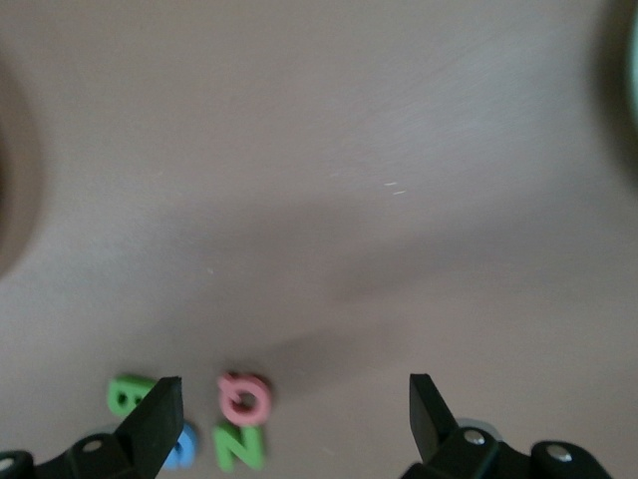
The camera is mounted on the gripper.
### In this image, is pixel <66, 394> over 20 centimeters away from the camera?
yep

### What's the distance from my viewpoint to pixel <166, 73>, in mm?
233 millimeters

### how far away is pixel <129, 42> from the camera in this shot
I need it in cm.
23.2 centimeters

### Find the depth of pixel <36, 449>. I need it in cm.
27.5 centimeters

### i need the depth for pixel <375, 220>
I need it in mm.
240 millimeters

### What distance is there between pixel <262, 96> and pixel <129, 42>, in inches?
3.4 inches

